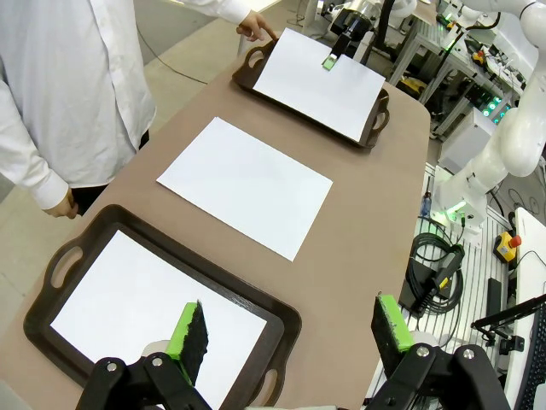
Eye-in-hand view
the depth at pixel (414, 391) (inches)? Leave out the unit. 2.8
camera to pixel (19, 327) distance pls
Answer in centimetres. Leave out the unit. 36.9
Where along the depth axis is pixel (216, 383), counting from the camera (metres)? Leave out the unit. 0.416
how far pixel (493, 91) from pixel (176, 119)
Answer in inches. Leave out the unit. 89.0
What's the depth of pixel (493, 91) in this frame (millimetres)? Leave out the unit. 1747
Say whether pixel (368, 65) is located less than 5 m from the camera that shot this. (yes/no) yes
